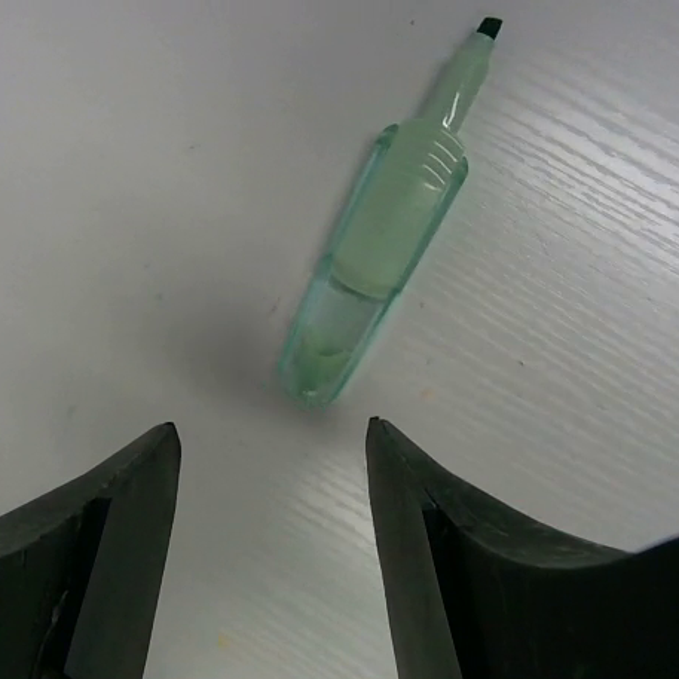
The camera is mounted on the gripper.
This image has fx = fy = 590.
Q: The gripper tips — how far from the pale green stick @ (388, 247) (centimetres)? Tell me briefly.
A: Approximately 6.0 cm.
